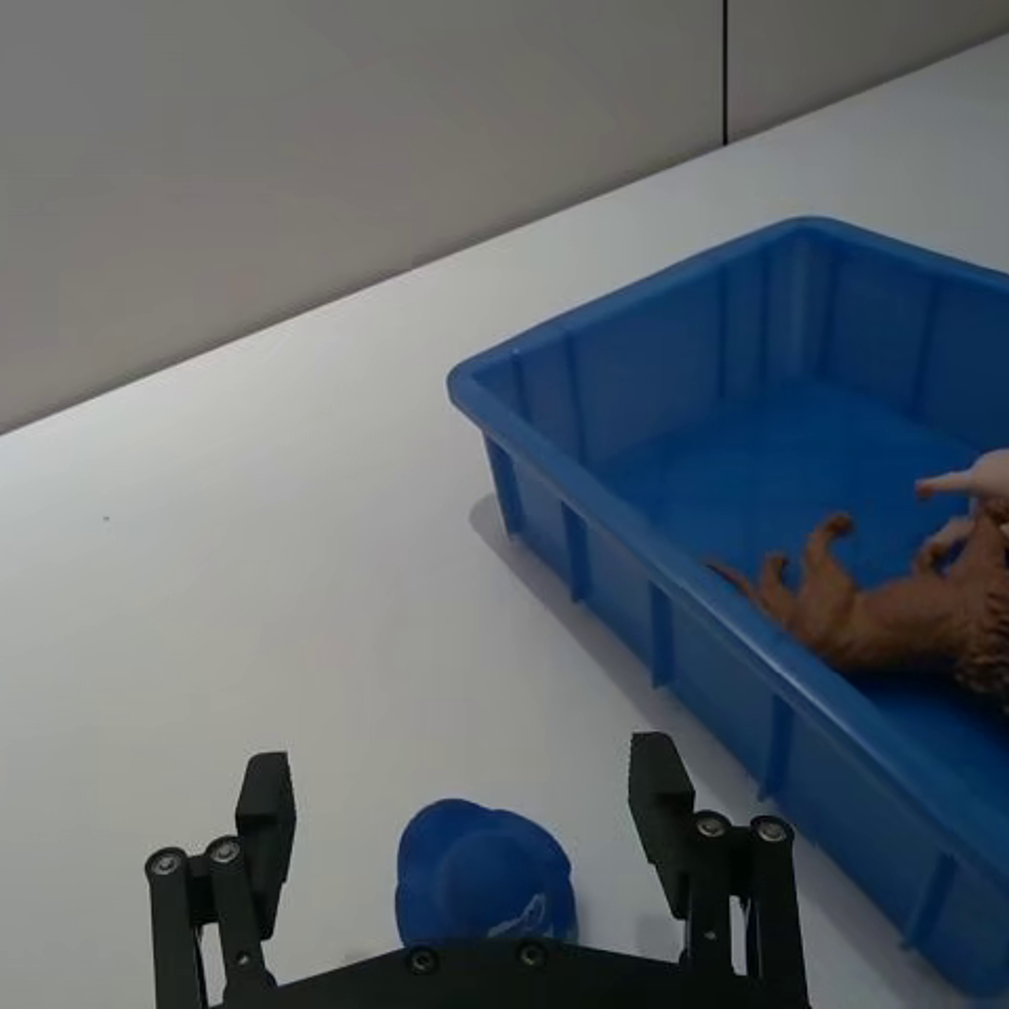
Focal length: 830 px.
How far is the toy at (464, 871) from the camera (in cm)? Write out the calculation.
Real size: about 4.3 cm
Edge pixels: (397, 873), (571, 868)
Apparent size = sqrt((571 - 397)^2 + (873 - 868)^2) = 174 px
Distance = focal length * real size / apparent size = 830 * 4.3 / 174 = 20.5 cm
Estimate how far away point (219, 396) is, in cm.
46.8
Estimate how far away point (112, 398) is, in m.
0.49
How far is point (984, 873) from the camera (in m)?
0.14
